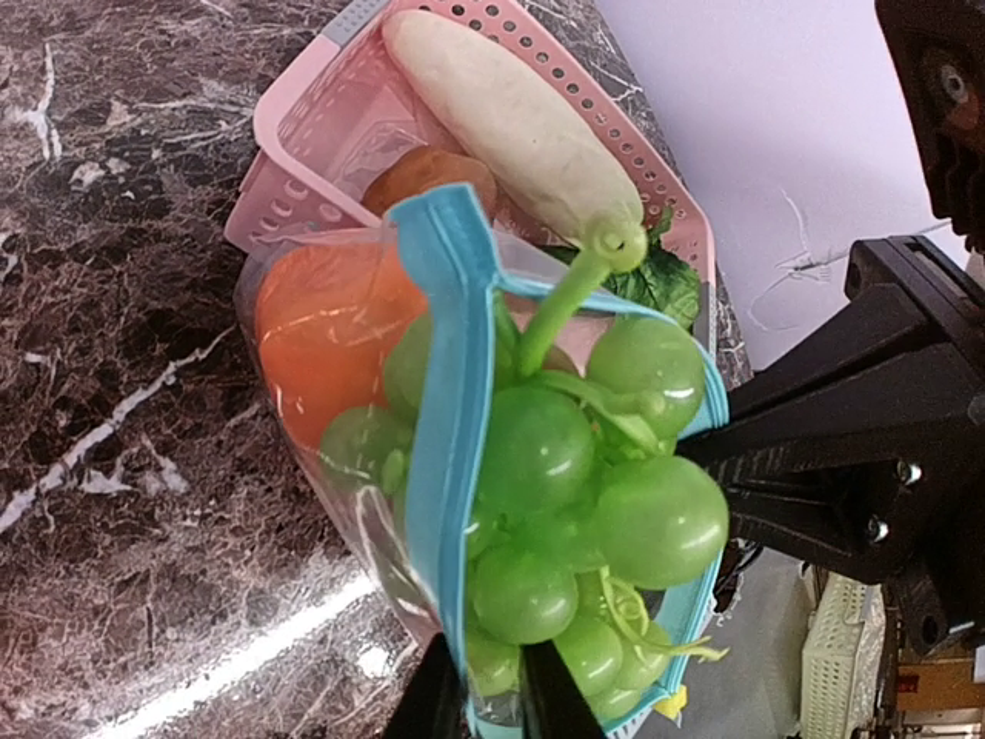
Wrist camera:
In the wrist camera image, the vertical offset of the long white vegetable at (508, 116) from the gripper's pointing line is 0.106 m up.
To bring the tool in line with the long white vegetable at (508, 116), nudge it right.
The forward distance from the fingertips along the approach axis to the long white vegetable at (508, 116) is 0.235 m.
